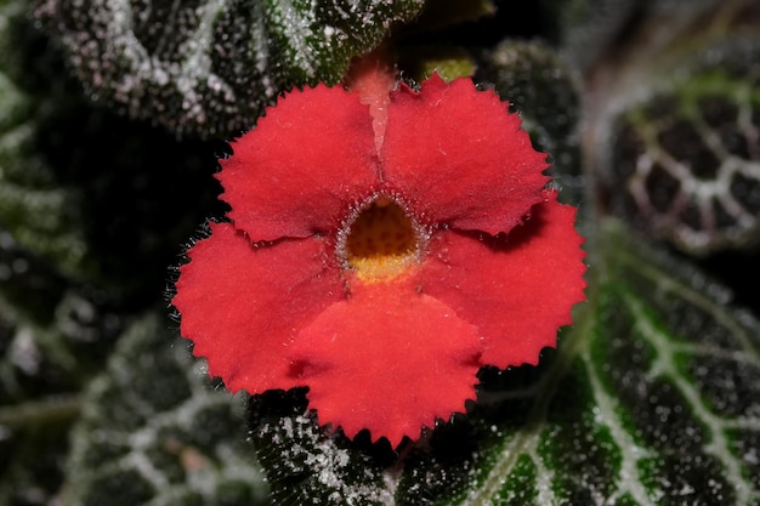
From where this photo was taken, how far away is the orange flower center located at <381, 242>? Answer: 0.095 metres
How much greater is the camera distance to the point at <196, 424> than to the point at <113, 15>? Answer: 0.031 metres
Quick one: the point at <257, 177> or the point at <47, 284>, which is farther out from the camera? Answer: the point at <47, 284>
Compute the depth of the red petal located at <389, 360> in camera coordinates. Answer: 0.088 metres
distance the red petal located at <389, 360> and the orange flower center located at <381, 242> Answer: 0.010 metres
